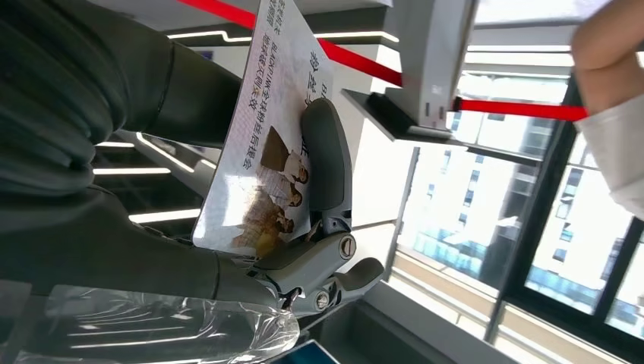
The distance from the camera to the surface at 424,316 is 3.66 m.
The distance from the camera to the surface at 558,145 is 2.91 m.
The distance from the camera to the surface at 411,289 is 4.09 m.
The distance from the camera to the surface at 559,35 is 2.73 m.
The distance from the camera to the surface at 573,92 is 2.98 m.
